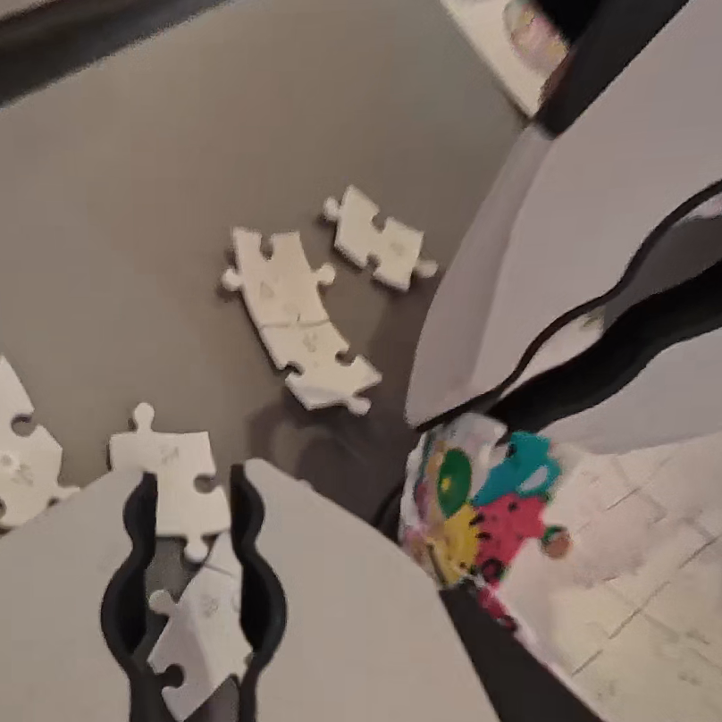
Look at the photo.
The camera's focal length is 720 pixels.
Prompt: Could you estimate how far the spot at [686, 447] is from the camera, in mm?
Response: 231 millimetres

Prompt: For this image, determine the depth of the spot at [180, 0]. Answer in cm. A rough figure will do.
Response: 26 centimetres

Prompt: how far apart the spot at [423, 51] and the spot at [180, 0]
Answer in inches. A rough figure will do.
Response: 4 inches

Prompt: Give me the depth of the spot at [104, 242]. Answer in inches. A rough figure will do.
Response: 8 inches

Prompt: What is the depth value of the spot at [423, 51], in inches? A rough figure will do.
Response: 13 inches

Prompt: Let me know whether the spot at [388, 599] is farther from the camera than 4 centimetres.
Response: yes

